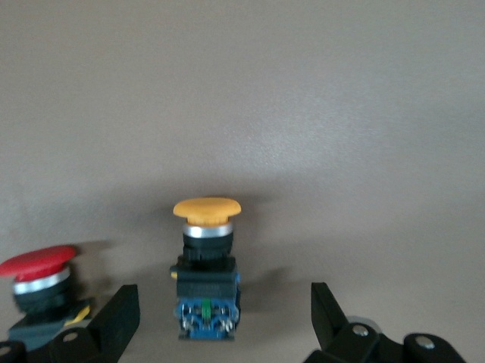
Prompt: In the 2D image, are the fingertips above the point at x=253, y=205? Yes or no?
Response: No

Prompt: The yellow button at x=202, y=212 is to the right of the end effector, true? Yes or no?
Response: No

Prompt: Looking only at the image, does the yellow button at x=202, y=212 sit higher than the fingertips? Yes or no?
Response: Yes

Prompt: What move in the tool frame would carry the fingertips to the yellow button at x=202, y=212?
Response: Left 14 mm, then up 41 mm, then forward 14 mm

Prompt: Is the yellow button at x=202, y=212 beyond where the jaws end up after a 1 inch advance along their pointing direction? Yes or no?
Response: No

